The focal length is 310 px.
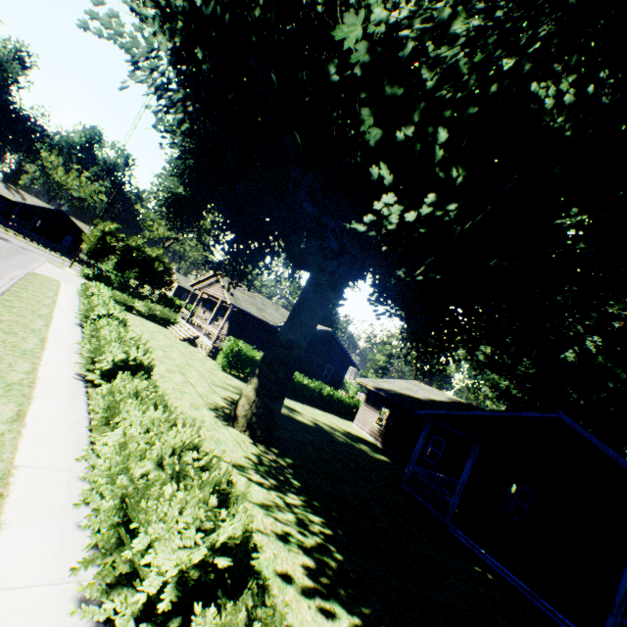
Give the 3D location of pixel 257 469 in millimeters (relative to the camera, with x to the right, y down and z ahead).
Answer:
(-1668, 4626, 9281)

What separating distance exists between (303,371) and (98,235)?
28176 mm

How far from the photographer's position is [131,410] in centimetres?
703

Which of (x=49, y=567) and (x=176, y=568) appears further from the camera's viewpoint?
(x=49, y=567)

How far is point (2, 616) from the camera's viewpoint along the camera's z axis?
309 cm

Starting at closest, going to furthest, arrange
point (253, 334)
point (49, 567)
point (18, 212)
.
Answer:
point (49, 567), point (253, 334), point (18, 212)

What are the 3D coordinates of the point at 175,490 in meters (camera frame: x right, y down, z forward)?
(-1.95, 2.50, 4.44)

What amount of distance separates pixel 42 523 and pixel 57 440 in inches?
88.2

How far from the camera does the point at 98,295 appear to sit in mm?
20969

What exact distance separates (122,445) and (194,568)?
3.06 m

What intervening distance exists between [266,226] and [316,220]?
6.18 feet

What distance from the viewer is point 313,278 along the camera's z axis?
42.4 feet

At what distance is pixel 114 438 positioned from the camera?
5879 mm

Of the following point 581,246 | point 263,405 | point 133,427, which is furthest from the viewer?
point 263,405

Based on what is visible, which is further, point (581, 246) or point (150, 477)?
point (581, 246)

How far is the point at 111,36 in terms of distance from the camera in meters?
10.6

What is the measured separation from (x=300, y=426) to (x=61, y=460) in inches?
494

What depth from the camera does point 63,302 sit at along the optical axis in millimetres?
17828

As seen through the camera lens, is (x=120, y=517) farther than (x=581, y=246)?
No

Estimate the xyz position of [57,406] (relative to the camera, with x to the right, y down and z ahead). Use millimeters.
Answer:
(-5880, 2125, 7195)

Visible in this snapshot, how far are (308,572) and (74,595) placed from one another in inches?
157

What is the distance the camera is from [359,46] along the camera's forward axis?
7.00 metres

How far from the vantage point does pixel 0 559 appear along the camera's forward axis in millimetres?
3566
